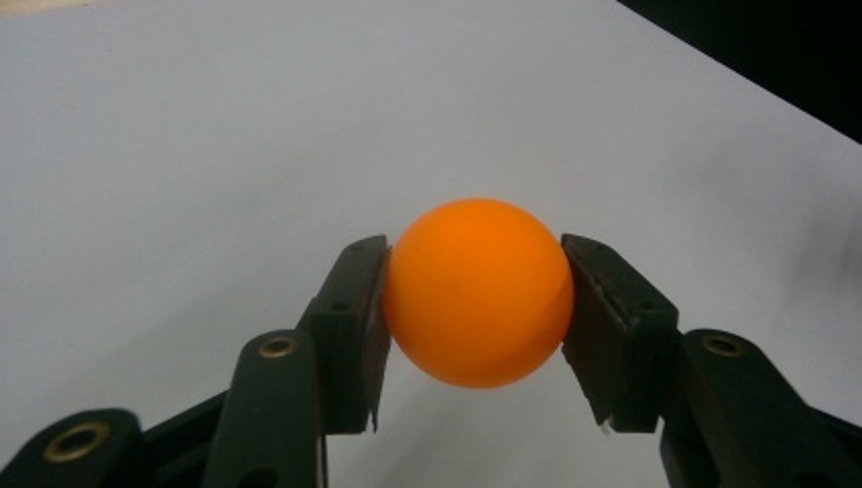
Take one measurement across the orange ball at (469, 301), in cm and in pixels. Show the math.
Real span ≈ 3.4 cm
Endpoints: (412, 359), (544, 227)
Apparent span = √((544 - 412)² + (359 - 227)²) = 187 px
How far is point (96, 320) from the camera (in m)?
0.153
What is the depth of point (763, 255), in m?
0.256
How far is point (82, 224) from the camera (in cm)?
17.2
